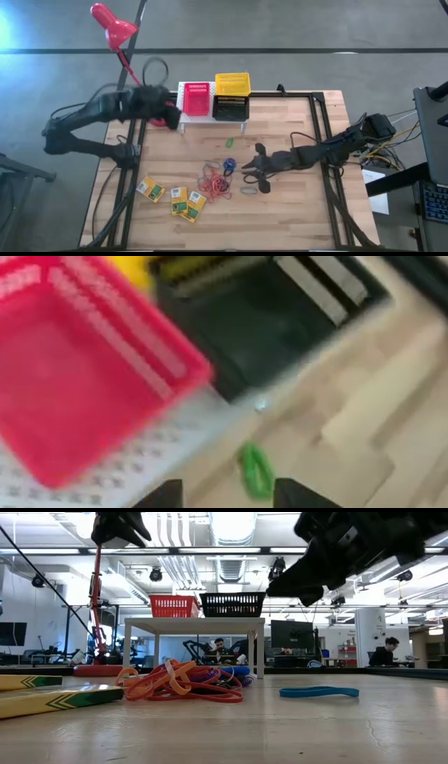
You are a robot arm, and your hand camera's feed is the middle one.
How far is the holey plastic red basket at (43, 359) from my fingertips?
About 21.7 centimetres
